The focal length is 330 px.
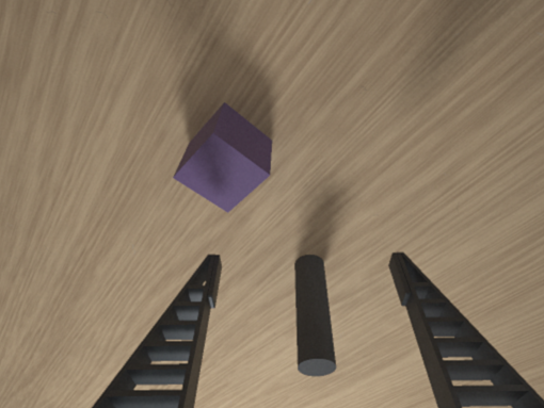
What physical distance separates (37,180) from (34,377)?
0.271m

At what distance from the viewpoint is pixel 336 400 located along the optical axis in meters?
0.369

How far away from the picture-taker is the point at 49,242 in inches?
8.41

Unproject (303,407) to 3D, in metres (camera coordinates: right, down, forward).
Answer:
(0.036, 0.229, 0.385)

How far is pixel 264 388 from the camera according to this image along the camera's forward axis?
1.157 ft

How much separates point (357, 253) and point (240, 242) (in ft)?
0.248

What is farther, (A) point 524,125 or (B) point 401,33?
(A) point 524,125

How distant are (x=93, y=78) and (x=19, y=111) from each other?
4.3 cm

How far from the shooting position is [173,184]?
0.180 m

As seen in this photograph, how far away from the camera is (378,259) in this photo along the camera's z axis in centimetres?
21.6

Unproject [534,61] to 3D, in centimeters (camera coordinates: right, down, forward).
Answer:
(11.1, -6.0, 13.0)

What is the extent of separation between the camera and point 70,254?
22.1 centimetres

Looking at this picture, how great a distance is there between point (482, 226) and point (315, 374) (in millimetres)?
129

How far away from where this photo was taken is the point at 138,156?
0.168 meters

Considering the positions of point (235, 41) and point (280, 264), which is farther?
point (280, 264)

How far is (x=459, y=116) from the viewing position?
0.148 meters

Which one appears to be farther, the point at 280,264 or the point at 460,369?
the point at 280,264
